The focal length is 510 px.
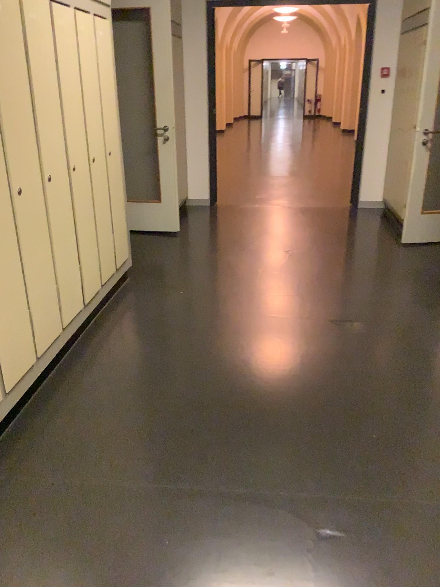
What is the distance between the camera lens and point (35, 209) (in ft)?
7.65

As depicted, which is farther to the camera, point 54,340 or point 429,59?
point 429,59

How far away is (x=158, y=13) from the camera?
4405mm

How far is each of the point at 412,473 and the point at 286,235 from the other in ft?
10.5

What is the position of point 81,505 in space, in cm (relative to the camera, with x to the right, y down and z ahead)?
(-49, 75, 185)

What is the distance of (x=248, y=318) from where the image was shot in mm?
3263

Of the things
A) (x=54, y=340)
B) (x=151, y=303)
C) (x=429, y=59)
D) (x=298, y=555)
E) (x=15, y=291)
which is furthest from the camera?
(x=429, y=59)

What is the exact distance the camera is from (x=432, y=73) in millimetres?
4148

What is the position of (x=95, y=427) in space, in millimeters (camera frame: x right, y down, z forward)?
(-542, 583, 2252)

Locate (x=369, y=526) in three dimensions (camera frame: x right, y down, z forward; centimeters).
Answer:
(50, 79, 174)

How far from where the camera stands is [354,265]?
4.15 m

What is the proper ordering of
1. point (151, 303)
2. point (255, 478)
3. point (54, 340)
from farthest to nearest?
point (151, 303) → point (54, 340) → point (255, 478)

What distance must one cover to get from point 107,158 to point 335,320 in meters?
1.78

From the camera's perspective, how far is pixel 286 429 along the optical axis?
2239 millimetres

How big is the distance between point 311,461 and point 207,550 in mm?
584

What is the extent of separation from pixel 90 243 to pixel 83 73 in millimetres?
949

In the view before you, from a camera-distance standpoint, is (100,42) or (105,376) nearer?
(105,376)

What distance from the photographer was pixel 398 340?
2970mm

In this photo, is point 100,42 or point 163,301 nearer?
point 100,42

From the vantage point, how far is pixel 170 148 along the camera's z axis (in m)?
4.85

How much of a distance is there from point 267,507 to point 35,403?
1.19 metres

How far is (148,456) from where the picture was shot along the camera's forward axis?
82.1 inches

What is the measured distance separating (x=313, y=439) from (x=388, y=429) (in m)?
0.34
